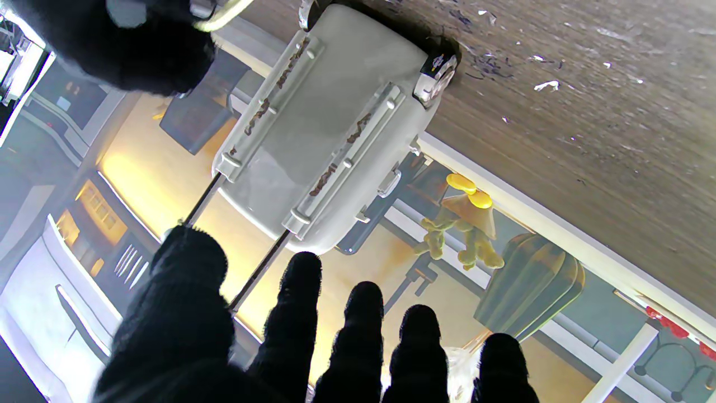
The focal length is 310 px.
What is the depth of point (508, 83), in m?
0.31
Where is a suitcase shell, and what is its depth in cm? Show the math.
Location: (331, 123)
Edges: (265, 232), (395, 33)
Size in pixels = sqrt((395 - 265)**2 + (232 - 33)**2) = 238 px
Real size ~ 27.0 cm
Depth = focal length * real size / size in pixels = 310 * 27.0 / 238 = 35.2 cm
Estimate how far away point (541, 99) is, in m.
0.30
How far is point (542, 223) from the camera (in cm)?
53.5
